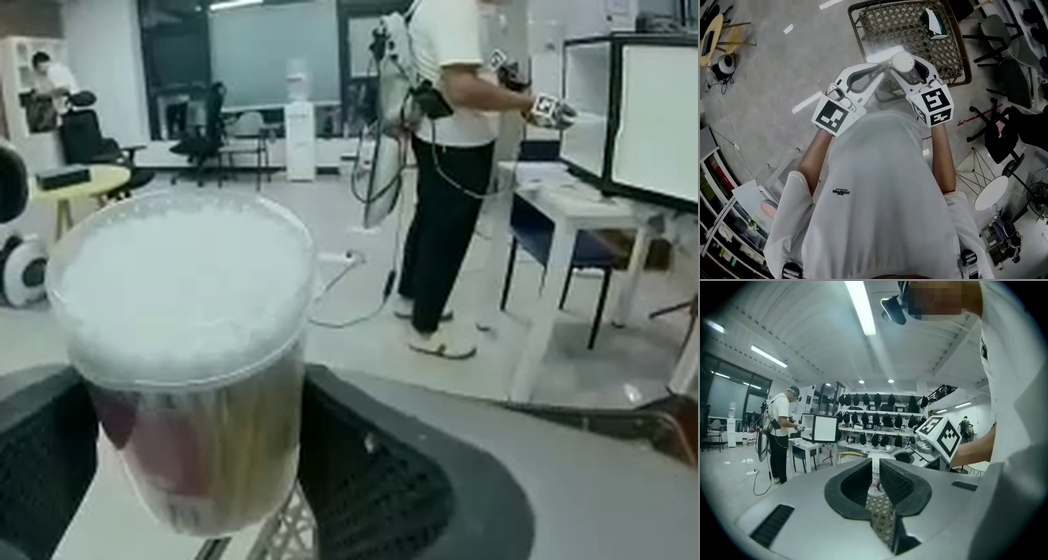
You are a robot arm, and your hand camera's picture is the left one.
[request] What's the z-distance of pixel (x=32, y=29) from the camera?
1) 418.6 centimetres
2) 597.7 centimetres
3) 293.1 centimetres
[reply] 3)
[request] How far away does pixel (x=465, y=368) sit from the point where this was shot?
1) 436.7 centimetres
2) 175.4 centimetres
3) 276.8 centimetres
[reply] 2)
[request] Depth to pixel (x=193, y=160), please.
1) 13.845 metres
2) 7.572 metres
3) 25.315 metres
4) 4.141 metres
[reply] 4)
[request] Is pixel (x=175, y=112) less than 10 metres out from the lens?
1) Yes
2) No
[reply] 1)
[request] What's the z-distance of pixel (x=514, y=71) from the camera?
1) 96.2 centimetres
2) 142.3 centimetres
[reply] 2)
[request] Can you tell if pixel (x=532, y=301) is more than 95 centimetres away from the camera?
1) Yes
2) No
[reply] 1)
